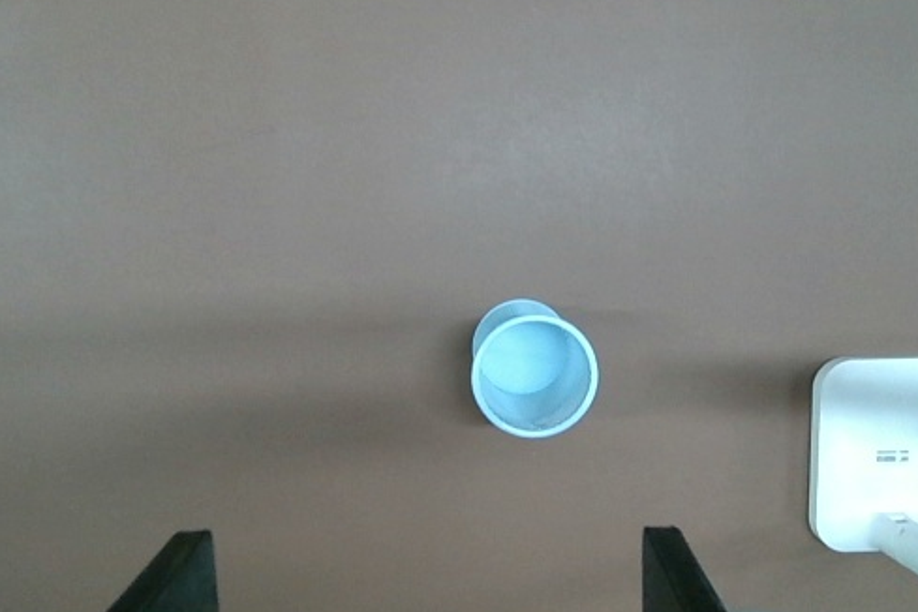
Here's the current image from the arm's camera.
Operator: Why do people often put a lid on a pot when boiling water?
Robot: A lid traps heat, so the water boils faster.
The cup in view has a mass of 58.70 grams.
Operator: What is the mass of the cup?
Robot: 58.70 grams
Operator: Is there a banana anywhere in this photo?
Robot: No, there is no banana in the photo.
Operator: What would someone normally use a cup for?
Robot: Holding drinks
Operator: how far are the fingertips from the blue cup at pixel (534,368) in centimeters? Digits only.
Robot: 44
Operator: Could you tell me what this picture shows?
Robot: A light blue cup stands on a plain brownish surface, with part of a white device at the right and two dark gripper fingers at the bottom edge.
